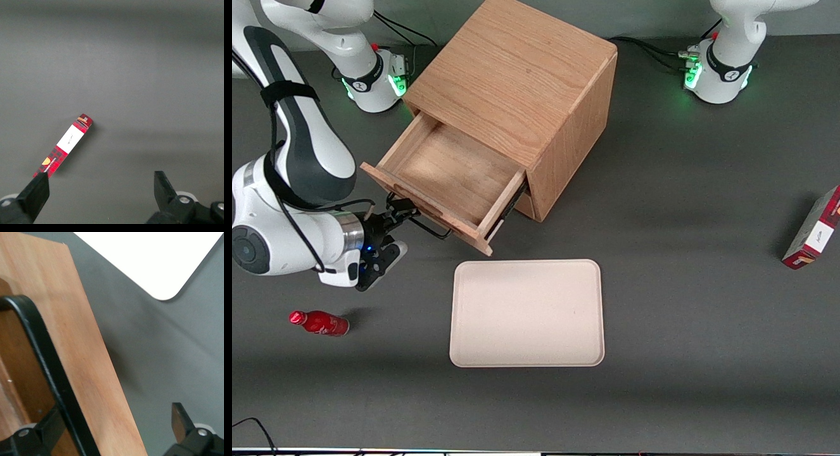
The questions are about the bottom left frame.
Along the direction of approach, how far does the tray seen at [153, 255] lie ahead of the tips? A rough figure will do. Approximately 0.19 metres
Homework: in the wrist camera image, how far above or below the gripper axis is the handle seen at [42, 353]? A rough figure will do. Up by 0.05 metres
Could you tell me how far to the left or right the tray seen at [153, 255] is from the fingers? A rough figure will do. Right by 0.05 metres
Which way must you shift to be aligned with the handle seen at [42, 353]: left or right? Left
